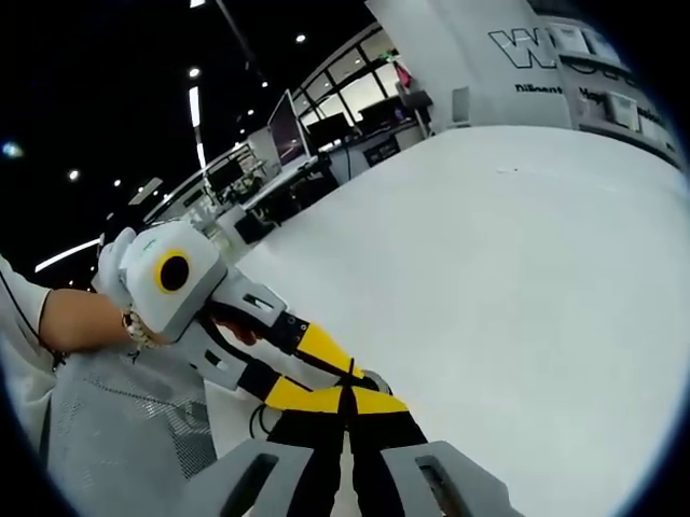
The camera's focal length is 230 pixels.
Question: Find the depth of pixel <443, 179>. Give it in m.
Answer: Somewhere near 0.388m.

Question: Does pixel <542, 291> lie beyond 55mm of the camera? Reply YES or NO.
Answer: YES.

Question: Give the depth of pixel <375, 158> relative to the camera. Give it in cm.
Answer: I'd estimate 186.6cm.

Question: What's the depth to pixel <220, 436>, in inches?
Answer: About 6.2in.

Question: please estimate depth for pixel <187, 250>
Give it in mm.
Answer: It's 115mm away.

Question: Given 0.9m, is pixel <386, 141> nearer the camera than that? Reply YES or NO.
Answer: NO.

